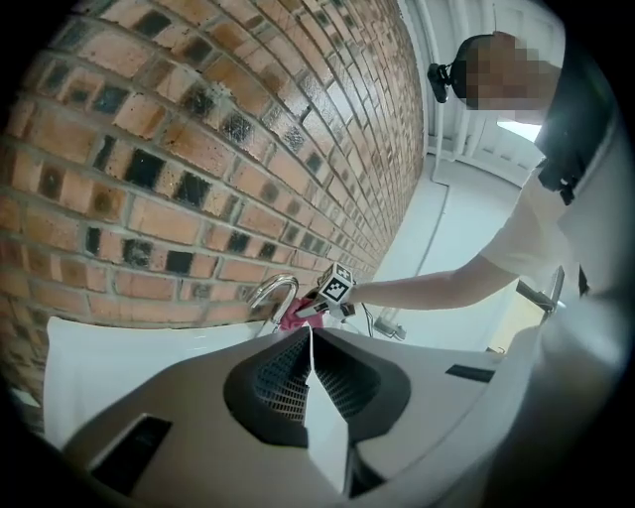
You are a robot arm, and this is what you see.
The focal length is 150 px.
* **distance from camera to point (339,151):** 37 cm
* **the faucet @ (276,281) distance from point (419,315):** 157 cm
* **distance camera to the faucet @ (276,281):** 28 cm
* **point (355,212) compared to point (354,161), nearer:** point (354,161)
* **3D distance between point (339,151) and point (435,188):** 167 cm
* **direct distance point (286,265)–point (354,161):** 40 cm
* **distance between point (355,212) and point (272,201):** 39 cm
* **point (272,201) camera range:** 30 cm
